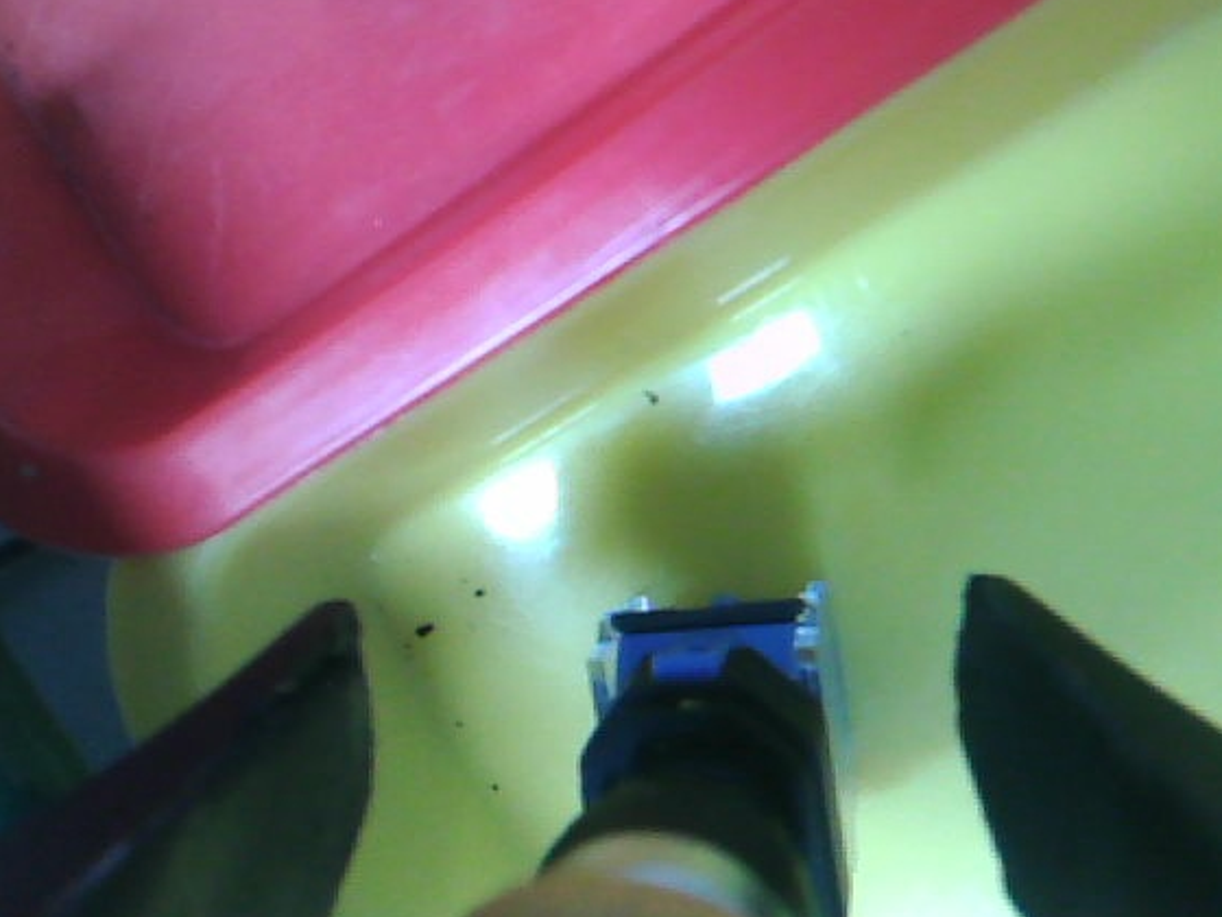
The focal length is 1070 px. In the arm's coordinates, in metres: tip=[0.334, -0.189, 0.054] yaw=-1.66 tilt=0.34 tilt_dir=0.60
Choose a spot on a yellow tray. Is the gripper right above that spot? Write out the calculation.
Yellow tray: at (1031, 330)
Spot straight below the gripper: (711, 619)
Gap right in the picture ≈ 0.040 m
Gap up in the picture ≈ 0.035 m
Picture right, in the arm's axes = (cos(yaw), sin(yaw)) = (cos(-1.66), sin(-1.66)) = (-0.089, -0.996)
Picture up, in the arm's axes = (-sin(yaw), cos(yaw)) = (0.996, -0.089)
Move = gap right × picture right + gap up × picture up = 0.040 × (-0.089, -0.996) + 0.035 × (0.996, -0.089) = (0.031, -0.043) m
Goal = tip + move = (0.334, -0.189) + (0.031, -0.043) = (0.365, -0.232) m
Length of the move = √(0.031² + (-0.043)²) = 0.053 m
Lined up (within 0.02 m)? 0.053 ≥ 0.02, so no
